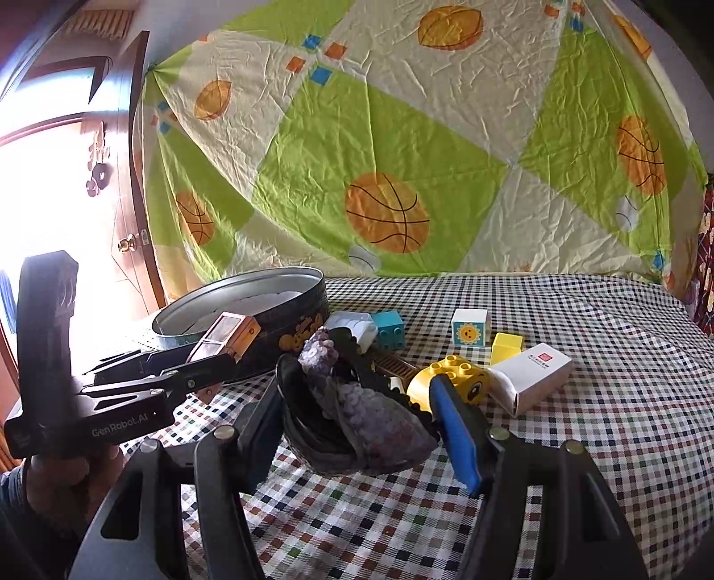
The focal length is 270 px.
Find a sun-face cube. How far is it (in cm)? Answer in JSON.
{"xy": [469, 328], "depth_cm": 27.9}
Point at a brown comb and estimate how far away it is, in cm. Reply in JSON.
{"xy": [393, 364], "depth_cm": 25.2}
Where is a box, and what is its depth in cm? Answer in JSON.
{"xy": [228, 335], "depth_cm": 18.4}
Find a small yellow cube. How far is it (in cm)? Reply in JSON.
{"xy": [507, 348], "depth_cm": 22.7}
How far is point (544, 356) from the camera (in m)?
0.201
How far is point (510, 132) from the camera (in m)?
0.345
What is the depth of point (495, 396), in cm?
20.1
